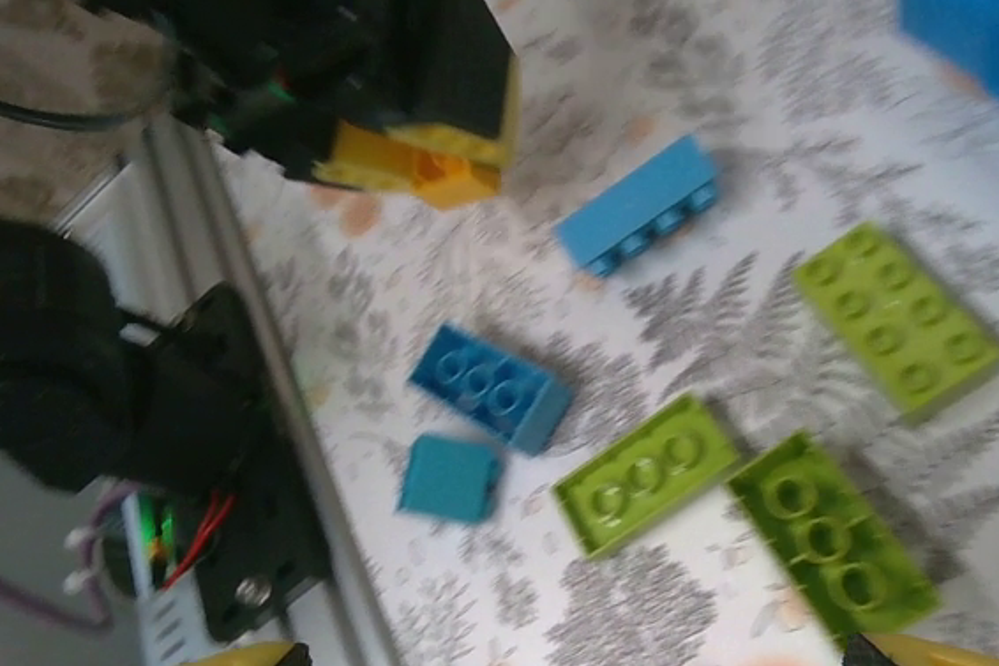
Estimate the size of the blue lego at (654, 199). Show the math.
Real span ~ 6.2 cm
Edge pixels: (573, 257), (710, 161)
Span in the image = sqrt((710 - 573)**2 + (257 - 161)**2) = 167 px
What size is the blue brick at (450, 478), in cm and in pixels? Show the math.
Real span ~ 3.6 cm
Edge pixels: (406, 471), (495, 487)
Span in the image = sqrt((495 - 406)**2 + (487 - 471)**2) = 90 px
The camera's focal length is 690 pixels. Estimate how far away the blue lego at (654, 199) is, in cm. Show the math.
Distance = focal length * real span / span in the image = 690 * 6.2 / 167 = 25.6 cm
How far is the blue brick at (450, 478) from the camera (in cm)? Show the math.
Distance = focal length * real span / span in the image = 690 * 3.6 / 90 = 27.6 cm
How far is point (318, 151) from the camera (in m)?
0.238
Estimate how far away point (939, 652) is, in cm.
8.2
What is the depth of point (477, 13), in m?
0.226
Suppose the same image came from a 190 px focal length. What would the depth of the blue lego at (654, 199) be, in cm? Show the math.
Distance = focal length * real span / span in the image = 190 * 6.2 / 167 = 7.1 cm
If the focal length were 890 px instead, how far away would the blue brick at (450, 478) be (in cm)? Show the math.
Distance = focal length * real span / span in the image = 890 * 3.6 / 90 = 35.6 cm
